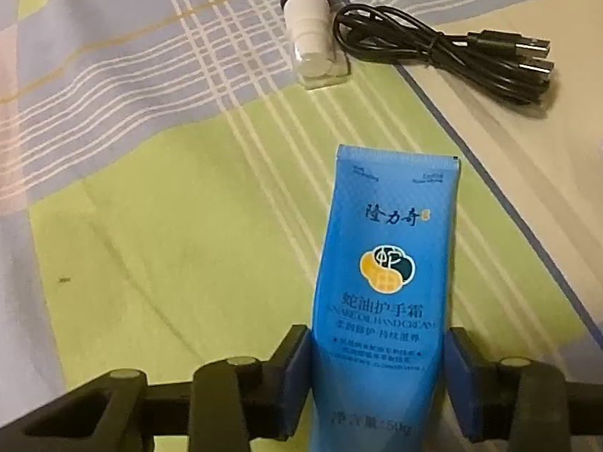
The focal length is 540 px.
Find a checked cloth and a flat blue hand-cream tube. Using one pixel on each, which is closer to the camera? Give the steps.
Checked cloth: at (36, 154), depth ~ 21.0 cm
Flat blue hand-cream tube: at (384, 283), depth ~ 16.3 cm
Depths: 16.3 < 21.0
Answer: flat blue hand-cream tube
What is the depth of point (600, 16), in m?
0.239
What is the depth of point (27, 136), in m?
0.216
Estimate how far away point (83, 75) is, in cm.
23.1
